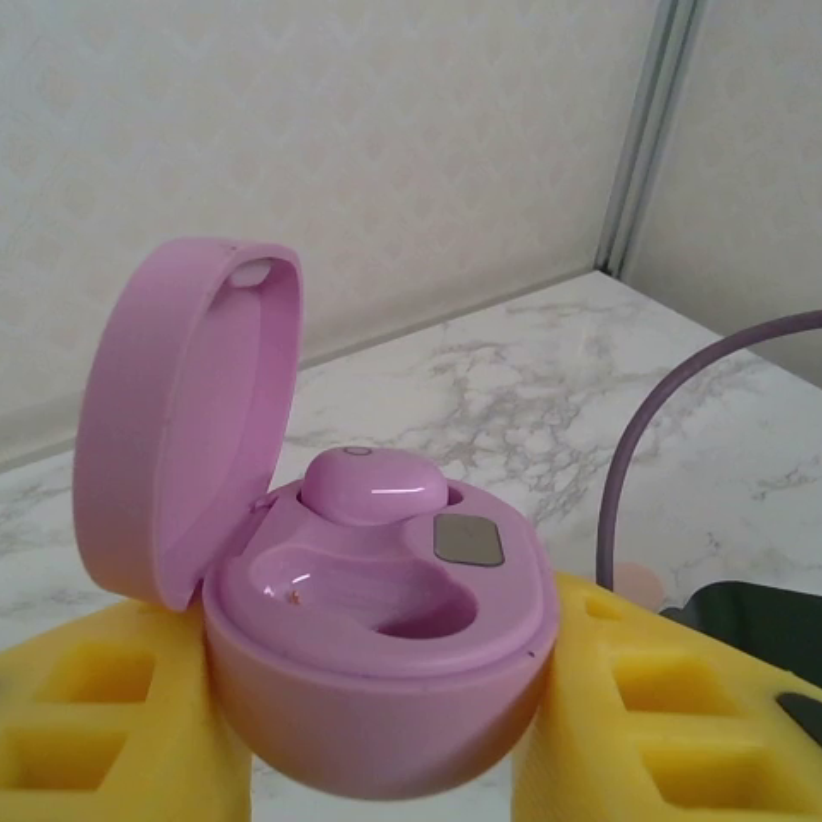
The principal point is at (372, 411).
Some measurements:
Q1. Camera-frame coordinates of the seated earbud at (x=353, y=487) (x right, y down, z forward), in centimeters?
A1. -0.3, 1.0, 9.1

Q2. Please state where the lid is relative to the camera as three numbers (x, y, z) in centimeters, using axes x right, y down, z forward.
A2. -1.7, -1.0, 6.1

